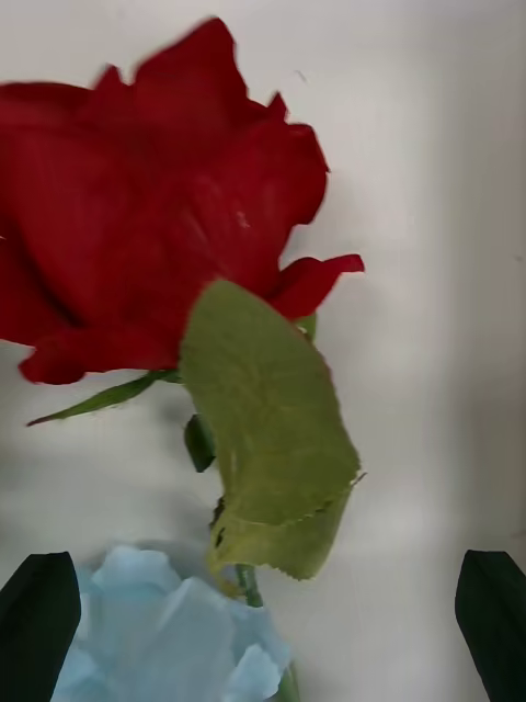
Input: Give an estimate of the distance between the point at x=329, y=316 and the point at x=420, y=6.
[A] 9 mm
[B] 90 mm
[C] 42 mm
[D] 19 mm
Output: [B]
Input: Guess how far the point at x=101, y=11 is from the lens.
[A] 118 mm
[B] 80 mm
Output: [A]
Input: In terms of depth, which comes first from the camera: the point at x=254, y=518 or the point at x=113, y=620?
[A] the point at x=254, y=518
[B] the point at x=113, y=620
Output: [A]
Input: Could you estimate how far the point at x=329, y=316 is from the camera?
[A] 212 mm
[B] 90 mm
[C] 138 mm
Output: [C]
